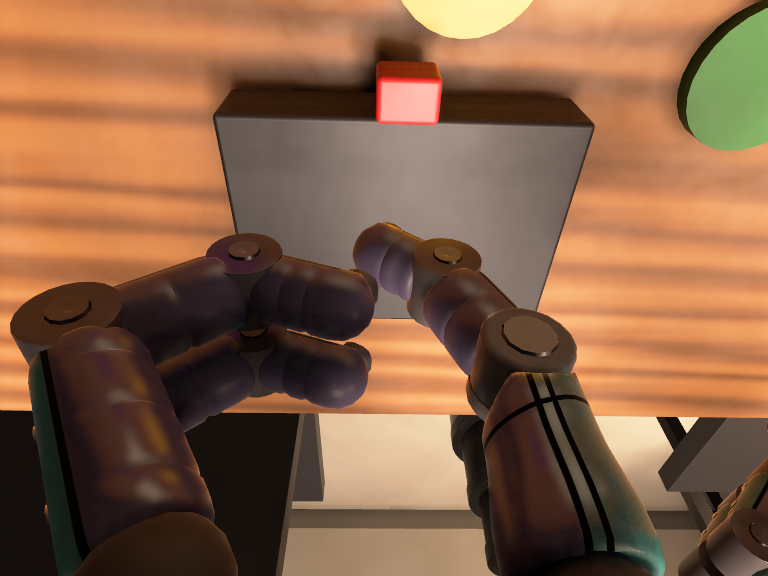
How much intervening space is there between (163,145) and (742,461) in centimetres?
114.0

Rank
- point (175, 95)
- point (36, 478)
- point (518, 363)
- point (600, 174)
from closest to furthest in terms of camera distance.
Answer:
point (518, 363) < point (175, 95) < point (600, 174) < point (36, 478)

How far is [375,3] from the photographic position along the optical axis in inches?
6.88

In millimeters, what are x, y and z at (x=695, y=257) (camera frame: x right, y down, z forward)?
(163, -16, 250)

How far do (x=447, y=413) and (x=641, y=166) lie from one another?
0.199 metres

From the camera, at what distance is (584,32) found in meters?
0.182

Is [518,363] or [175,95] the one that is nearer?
[518,363]

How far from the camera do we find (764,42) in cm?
17.7

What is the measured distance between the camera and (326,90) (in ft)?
0.637

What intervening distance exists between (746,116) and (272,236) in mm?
201

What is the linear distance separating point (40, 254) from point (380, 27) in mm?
203

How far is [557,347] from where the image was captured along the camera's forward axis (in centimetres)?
6.6

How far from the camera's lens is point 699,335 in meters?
0.287

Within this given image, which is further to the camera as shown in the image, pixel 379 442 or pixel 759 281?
pixel 379 442

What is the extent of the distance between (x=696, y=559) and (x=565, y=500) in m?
0.094

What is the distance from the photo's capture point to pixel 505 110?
0.182 meters

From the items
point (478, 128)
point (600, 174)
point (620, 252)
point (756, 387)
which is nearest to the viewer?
point (478, 128)

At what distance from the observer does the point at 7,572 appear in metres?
0.486

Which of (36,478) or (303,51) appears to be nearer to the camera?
(303,51)

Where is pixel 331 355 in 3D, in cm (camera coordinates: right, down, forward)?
(-0.8, 1.1, 7.4)

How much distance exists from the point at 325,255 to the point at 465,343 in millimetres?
145

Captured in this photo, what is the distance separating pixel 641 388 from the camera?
0.319 m

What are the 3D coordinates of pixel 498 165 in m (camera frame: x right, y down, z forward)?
(0.044, -0.047, 0.184)
